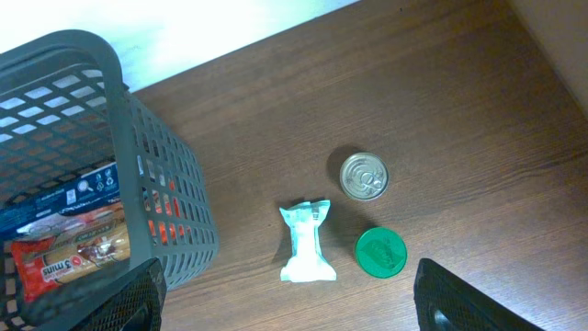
Q: How far off are the gripper fingertips from the tin can at (364, 171)?
A: 39.0 cm
Q: How far off are the gripper fingertips from the basket at (78, 125)?
A: 44.7 cm
